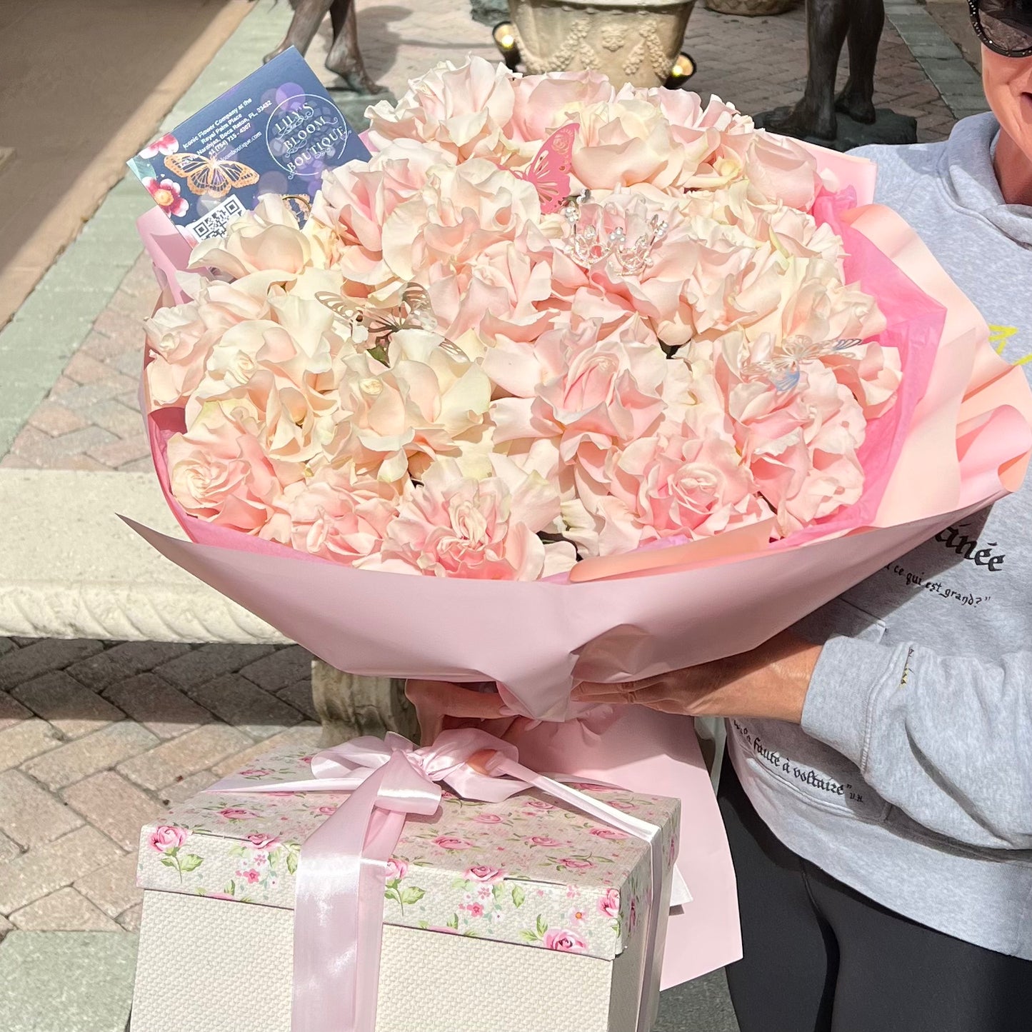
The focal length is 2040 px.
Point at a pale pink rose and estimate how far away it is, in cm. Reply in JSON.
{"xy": [473, 525], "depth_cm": 114.0}
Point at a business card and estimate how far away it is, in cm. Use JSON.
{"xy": [248, 148], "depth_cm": 139.5}
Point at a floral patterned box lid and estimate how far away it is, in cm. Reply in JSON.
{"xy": [431, 860], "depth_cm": 120.1}
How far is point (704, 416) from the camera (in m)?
1.18
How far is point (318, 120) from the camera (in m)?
1.42
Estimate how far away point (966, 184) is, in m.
1.41
